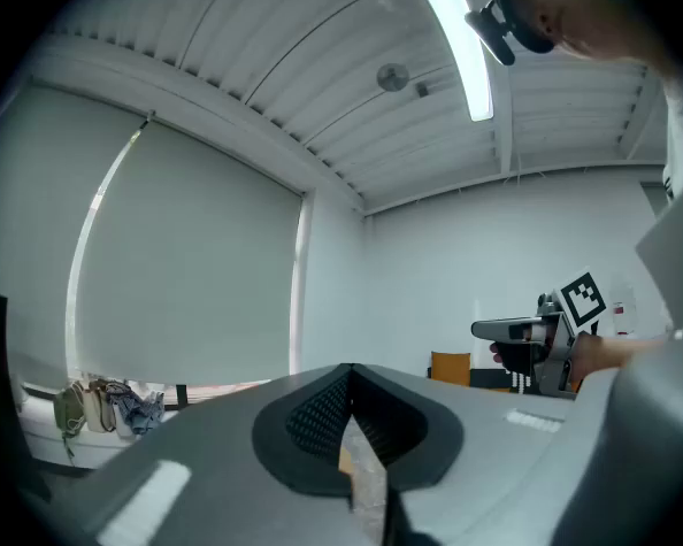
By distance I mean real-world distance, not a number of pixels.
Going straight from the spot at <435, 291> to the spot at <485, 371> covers 0.99 m.
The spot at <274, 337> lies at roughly 1.43 m from the camera.
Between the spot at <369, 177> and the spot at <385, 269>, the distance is 1.21 m.
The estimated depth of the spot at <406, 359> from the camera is 1.81 m.
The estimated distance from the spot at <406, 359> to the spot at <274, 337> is 1.47 m.
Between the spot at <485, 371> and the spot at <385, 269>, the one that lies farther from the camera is the spot at <385, 269>.
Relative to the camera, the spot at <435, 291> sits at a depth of 1.80 m.
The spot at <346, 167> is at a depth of 1.92 m.
